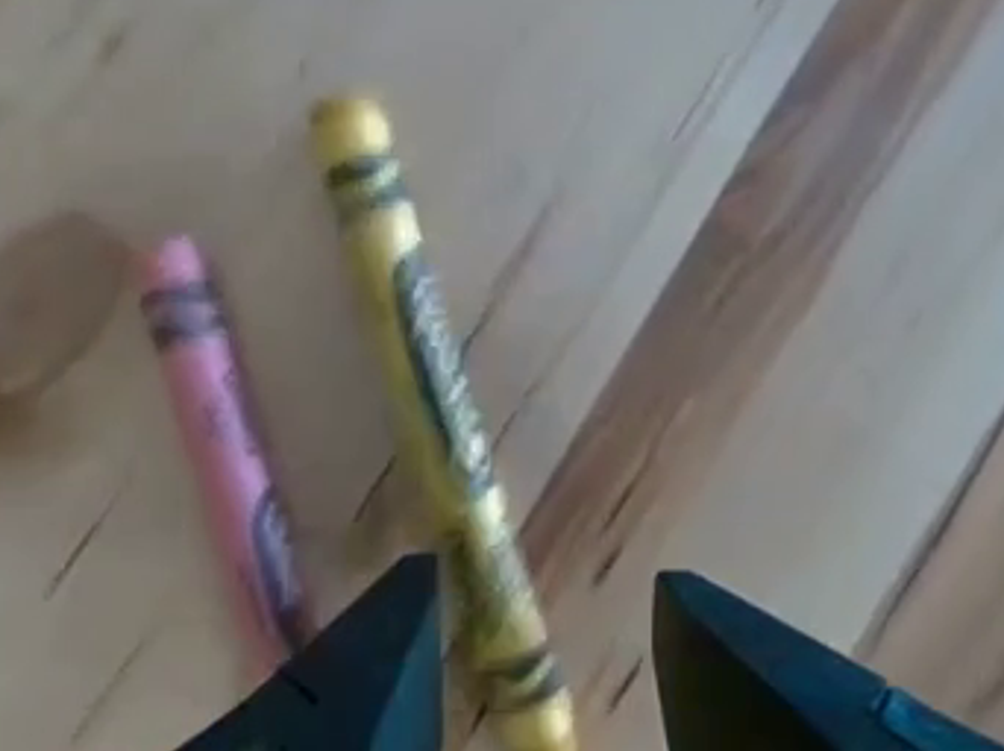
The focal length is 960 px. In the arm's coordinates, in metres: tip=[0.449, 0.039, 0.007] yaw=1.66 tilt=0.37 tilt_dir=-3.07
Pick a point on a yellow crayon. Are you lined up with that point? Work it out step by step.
Yellow crayon: at (435, 412)
Spot straight below the gripper: (563, 588)
Offset right in the picture ≈ -0.016 m
Offset up in the picture ≈ 0.023 m
Picture right, in the arm's axes = (cos(yaw), sin(yaw)) = (cos(1.66), sin(1.66)) = (-0.089, 0.996)
Picture up, in the arm's axes = (-sin(yaw), cos(yaw)) = (-0.996, -0.089)
Move = offset right × picture right + offset up × picture up = -0.016 × (-0.089, 0.996) + 0.023 × (-0.996, -0.089) = (-0.021, -0.018) m
Goal = tip + move = (0.449, 0.039) + (-0.021, -0.018) = (0.428, 0.021) m
Distance to move = √((-0.021)² + (-0.018)²) = 0.028 m
Lined up (within 0.02 m)? 0.028 ≥ 0.02, so no
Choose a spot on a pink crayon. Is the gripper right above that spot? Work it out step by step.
Pink crayon: at (180, 303)
Spot straight below the gripper: (563, 588)
Offset right in the picture ≈ -0.047 m
Offset up in the picture ≈ 0.036 m
Picture right, in the arm's axes = (cos(yaw), sin(yaw)) = (cos(1.66), sin(1.66)) = (-0.089, 0.996)
Picture up, in the arm's axes = (-sin(yaw), cos(yaw)) = (-0.996, -0.089)
Move = offset right × picture right + offset up × picture up = -0.047 × (-0.089, 0.996) + 0.036 × (-0.996, -0.089) = (-0.032, -0.050) m
Goal = tip + move = (0.449, 0.039) + (-0.032, -0.050) = (0.417, -0.011) m
Distance to move = √((-0.032)² + (-0.050)²) = 0.059 m
Lined up (within 0.02 m)? 0.059 ≥ 0.02, so no
